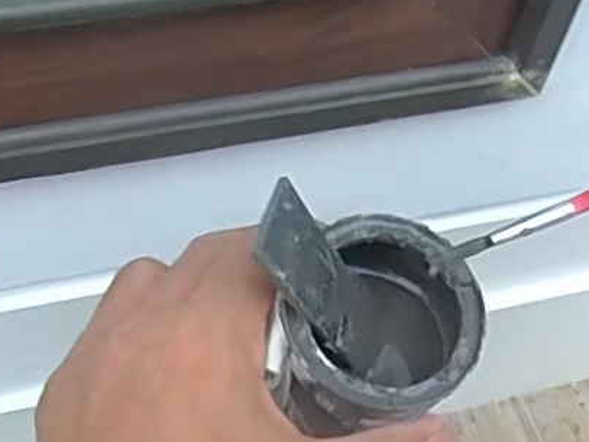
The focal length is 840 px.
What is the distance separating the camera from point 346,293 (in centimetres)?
28.0

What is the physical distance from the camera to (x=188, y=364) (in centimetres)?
24.0

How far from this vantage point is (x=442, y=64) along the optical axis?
413mm

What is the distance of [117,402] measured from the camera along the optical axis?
0.240 meters

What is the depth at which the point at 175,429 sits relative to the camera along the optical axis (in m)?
0.231

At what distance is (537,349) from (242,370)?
610 millimetres

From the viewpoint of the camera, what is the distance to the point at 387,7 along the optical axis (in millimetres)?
378

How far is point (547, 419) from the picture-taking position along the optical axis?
0.750 meters

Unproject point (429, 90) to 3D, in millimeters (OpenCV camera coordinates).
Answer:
(66, -63, 416)

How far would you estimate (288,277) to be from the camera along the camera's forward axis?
0.813ft

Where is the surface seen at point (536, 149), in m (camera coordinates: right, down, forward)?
(0.151, -0.043, 0.525)

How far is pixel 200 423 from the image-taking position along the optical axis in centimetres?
23.3

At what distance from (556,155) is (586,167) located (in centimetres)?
2.0

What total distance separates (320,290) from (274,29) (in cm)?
15.8

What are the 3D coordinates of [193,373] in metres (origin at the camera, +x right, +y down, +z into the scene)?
(-0.029, 0.044, 0.238)
